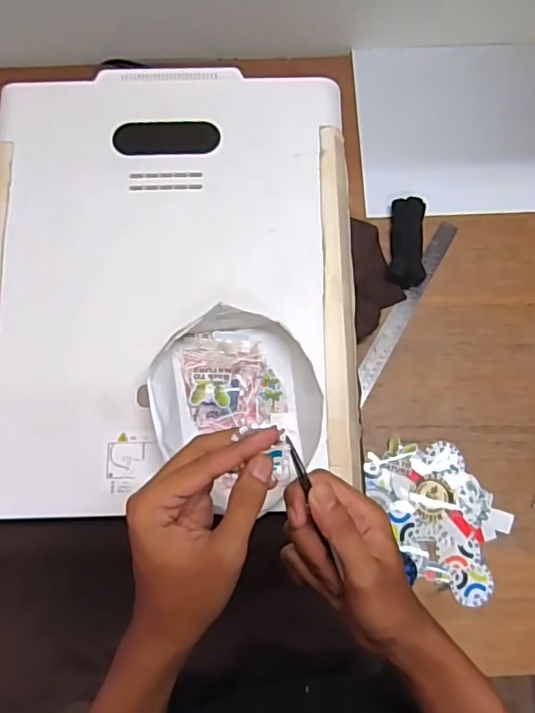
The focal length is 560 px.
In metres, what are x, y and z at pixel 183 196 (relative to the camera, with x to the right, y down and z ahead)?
(-0.095, -0.182, 0.645)

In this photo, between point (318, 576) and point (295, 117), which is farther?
point (295, 117)

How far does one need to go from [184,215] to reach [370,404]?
0.34 meters

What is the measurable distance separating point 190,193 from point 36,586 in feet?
1.59

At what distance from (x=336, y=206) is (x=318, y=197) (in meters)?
0.02

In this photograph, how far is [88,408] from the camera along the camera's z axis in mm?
582

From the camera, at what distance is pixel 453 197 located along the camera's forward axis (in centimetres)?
100.4

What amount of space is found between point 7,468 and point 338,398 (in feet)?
1.14

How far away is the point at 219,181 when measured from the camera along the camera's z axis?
2.119 feet

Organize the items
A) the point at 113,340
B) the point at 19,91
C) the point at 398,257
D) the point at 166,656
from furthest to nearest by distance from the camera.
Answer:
the point at 398,257 → the point at 19,91 → the point at 113,340 → the point at 166,656

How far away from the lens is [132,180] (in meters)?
0.65

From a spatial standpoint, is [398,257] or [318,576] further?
[398,257]

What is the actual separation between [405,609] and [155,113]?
0.59 m

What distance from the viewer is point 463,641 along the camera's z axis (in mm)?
672

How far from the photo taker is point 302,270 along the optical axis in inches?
24.21

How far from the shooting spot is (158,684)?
325mm

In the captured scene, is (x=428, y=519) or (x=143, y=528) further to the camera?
(x=428, y=519)

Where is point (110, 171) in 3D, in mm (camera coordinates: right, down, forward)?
(-179, -212, 651)

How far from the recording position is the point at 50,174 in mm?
648

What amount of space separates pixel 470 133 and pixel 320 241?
1.810 ft

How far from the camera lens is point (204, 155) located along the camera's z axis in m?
0.66

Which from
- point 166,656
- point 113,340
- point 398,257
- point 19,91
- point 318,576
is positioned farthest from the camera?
point 398,257

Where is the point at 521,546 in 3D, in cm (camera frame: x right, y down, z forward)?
(32.4, 24.2, 69.5)
